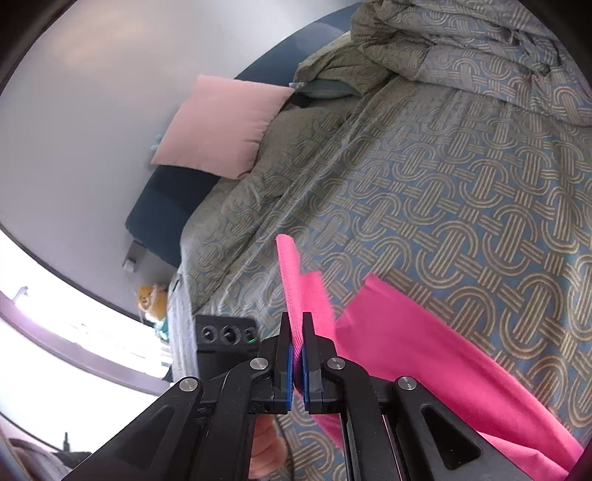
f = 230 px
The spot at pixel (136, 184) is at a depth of 81 cm.
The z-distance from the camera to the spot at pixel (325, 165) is 47 cm.
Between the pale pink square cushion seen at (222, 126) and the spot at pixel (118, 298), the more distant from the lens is the spot at pixel (118, 298).
